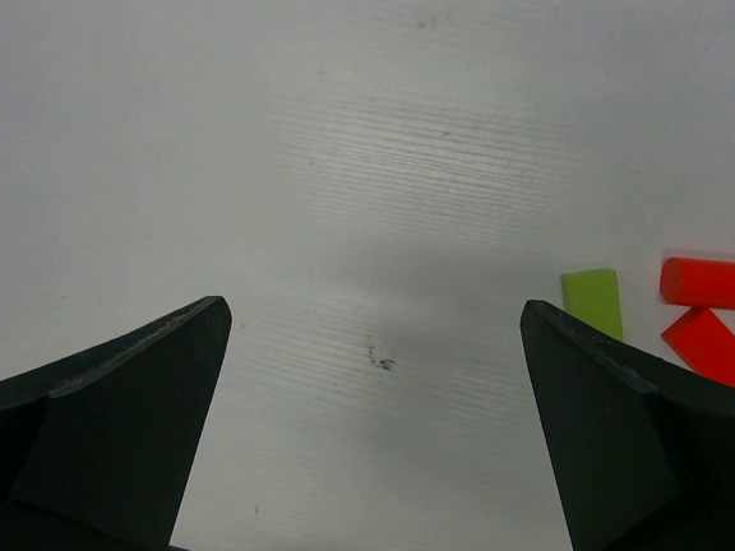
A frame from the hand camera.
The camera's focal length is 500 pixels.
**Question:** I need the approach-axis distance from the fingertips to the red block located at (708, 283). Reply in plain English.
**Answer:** Approximately 59 mm.

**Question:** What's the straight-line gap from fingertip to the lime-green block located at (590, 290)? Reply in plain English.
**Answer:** 148 mm, roughly.

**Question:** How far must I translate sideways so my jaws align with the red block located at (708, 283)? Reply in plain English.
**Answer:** Best guess: 158 mm to the right.

